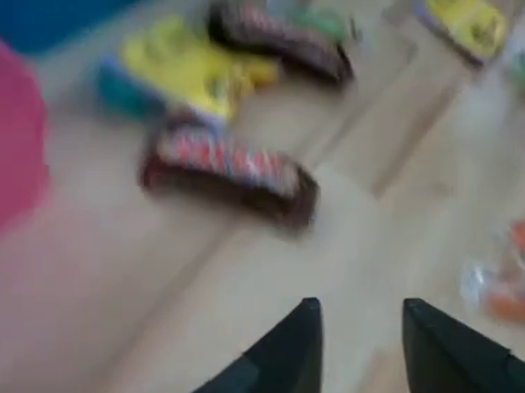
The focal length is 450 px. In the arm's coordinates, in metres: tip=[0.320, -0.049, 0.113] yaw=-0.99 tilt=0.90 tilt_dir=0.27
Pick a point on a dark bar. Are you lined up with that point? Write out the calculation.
Dark bar: at (230, 170)
Spot straight below the gripper: (256, 391)
Offset right in the image ≈ -0.027 m
Offset up in the image ≈ 0.101 m
Image right, in the arm's axes = (cos(yaw), sin(yaw)) = (cos(-0.99), sin(-0.99)) = (0.549, -0.836)
Image up, in the arm's axes = (-sin(yaw), cos(yaw)) = (0.836, 0.549)
Move = offset right × image right + offset up × image up = -0.027 × (0.549, -0.836) + 0.101 × (0.836, 0.549) = (0.070, 0.078) m
Target = tip + move = (0.320, -0.049) + (0.070, 0.078) = (0.390, 0.029) m
Distance to move = √(0.070² + 0.078²) = 0.105 m
Lined up (within 0.02 m)? 0.105 ≥ 0.02, so no
